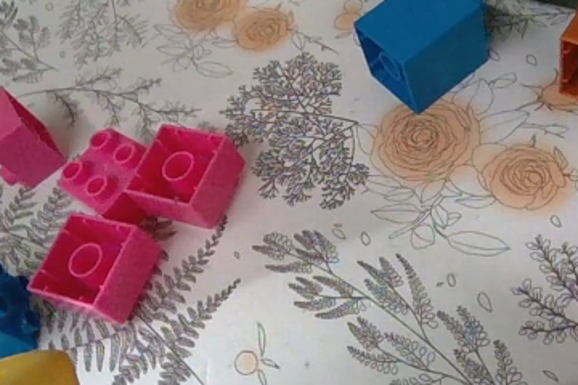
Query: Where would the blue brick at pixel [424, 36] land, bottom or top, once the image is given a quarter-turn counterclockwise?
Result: top
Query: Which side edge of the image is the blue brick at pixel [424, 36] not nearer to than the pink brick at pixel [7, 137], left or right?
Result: left
